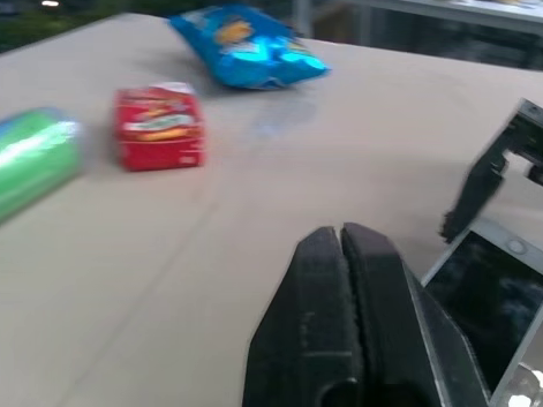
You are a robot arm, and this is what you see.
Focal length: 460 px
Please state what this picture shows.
The picture shows a pale tabletop with several packaged items and a white-framed phone, viewed from above a black gripper.
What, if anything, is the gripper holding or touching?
Nothing that can be seen; its jaws appear closed.
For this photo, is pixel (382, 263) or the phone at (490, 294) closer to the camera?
pixel (382, 263)
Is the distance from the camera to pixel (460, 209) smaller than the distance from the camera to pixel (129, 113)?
yep
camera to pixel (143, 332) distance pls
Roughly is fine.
0.23 metres
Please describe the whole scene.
A black gripper extends from the bottom edge over a light-colored table. Toward the far left side of the table are a shiny green object, a small red package and a shiny blue packet, all somewhat blurred. On the right are a device with a white frame and dark screen, resembling a smartphone, and a black mechanical part.
